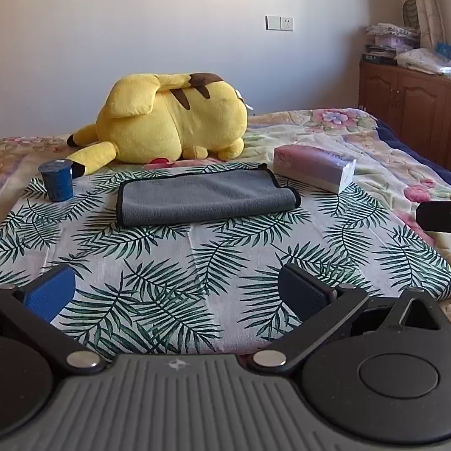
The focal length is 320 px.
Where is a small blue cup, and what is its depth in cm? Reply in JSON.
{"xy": [56, 180], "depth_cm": 54.5}
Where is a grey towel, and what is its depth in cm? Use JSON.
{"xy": [206, 197], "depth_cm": 53.4}
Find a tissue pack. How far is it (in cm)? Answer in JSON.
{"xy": [316, 167], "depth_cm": 55.8}
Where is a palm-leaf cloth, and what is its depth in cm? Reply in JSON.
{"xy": [176, 281], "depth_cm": 36.0}
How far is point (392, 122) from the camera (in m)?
1.482
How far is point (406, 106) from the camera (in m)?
1.331
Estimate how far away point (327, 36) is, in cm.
161.4
